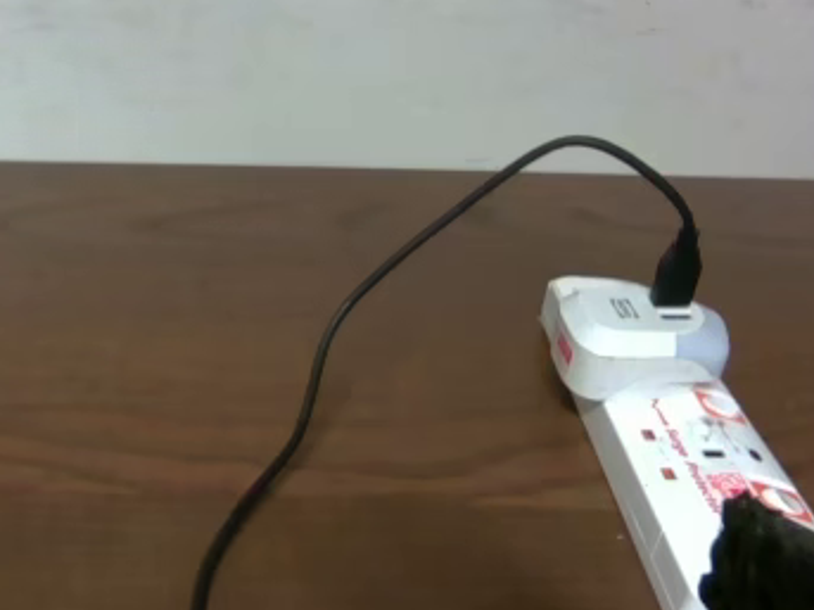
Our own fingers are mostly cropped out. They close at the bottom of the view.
Prompt: Ignoring left-right and up-down, how far ahead of the fingers along the tool axis is the white adapter seen at <625, 331>? Round it. Spell it out.
Response: nine inches

Prompt: Sideways distance, fingertips to the black plug seen at <682, 264>? Round it. Spell it out.
Response: six inches right

Prompt: Estimate how much forward motion is left before the fingertips come level with the black plug seen at <682, 264>. Round it. Spell it out.
Response: nine inches

